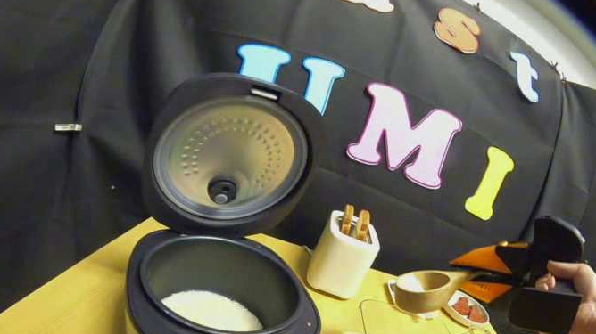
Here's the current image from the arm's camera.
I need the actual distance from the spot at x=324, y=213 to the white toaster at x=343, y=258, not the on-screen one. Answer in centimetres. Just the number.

32.5

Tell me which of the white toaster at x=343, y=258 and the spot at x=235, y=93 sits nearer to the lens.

spot at x=235, y=93

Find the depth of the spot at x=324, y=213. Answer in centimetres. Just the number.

90.8

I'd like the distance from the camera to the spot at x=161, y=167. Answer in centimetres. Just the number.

33.7

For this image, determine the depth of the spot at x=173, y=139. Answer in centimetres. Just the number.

32.5

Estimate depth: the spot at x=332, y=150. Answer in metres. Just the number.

0.899

